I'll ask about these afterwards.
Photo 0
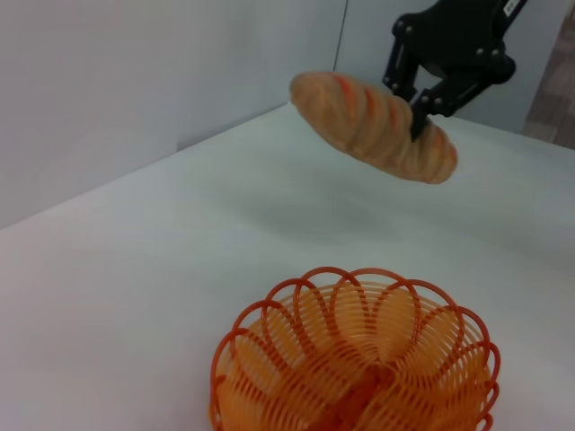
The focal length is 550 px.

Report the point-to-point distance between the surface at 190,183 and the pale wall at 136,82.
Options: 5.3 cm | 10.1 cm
10.1 cm
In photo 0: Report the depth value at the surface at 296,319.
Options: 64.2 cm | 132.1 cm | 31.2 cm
31.2 cm
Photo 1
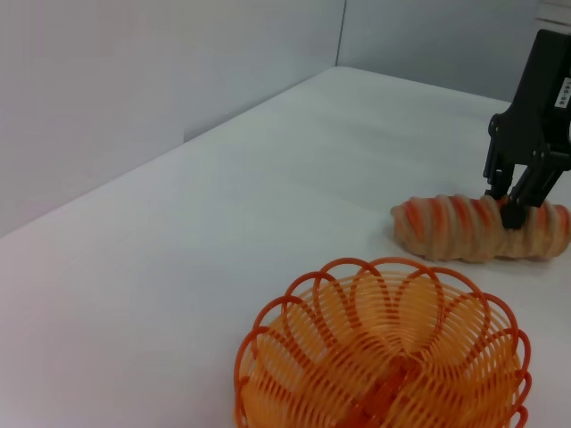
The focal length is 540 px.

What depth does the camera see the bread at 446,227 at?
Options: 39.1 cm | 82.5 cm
39.1 cm
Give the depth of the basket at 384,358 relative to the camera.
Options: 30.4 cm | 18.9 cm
30.4 cm
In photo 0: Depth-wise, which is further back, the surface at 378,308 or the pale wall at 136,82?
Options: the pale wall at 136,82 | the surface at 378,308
the pale wall at 136,82
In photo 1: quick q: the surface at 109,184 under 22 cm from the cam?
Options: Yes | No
No
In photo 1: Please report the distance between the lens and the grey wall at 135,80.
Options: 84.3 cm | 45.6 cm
45.6 cm
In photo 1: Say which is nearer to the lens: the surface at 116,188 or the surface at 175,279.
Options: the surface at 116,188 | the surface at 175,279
the surface at 175,279
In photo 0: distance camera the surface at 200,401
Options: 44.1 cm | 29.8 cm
29.8 cm
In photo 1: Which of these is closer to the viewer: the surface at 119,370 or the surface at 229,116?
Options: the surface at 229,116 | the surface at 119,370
the surface at 119,370
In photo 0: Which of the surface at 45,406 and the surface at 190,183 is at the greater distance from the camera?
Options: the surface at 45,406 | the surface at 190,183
the surface at 190,183
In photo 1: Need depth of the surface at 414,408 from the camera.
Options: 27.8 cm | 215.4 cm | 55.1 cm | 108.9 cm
27.8 cm
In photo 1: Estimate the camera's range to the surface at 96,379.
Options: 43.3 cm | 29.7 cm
29.7 cm
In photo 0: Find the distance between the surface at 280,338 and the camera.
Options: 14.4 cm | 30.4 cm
30.4 cm
